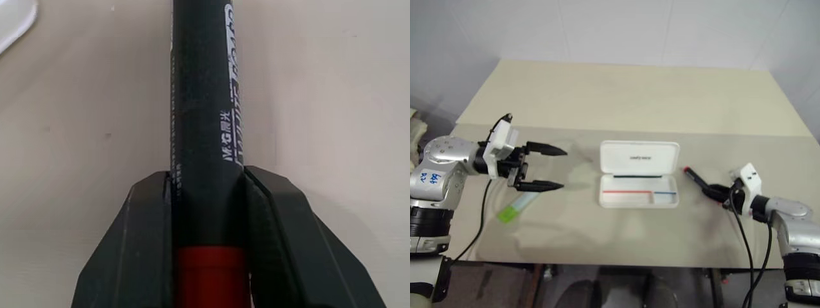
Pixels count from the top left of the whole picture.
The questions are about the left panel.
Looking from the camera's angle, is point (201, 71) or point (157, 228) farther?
point (201, 71)

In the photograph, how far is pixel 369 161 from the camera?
4.51 inches

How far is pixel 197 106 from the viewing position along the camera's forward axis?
93 millimetres

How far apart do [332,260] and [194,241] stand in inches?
1.09

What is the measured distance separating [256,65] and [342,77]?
0.087 feet

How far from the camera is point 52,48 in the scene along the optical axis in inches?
5.19

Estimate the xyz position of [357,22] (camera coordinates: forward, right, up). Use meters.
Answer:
(0.134, 0.050, 0.044)

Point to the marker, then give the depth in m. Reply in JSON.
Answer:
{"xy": [203, 141], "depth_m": 0.089}

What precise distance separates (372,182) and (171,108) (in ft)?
0.193

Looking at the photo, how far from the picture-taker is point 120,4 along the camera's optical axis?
0.455ft

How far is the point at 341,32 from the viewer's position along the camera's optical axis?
13.2 cm

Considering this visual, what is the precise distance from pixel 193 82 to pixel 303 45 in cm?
5.1

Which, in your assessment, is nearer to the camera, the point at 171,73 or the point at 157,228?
the point at 157,228

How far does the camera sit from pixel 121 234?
0.068 m

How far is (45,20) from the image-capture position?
135mm

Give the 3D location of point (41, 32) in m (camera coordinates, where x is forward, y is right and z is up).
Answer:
(0.134, -0.058, 0.043)

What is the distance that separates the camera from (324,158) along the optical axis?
0.374ft

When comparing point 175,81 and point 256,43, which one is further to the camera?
point 256,43
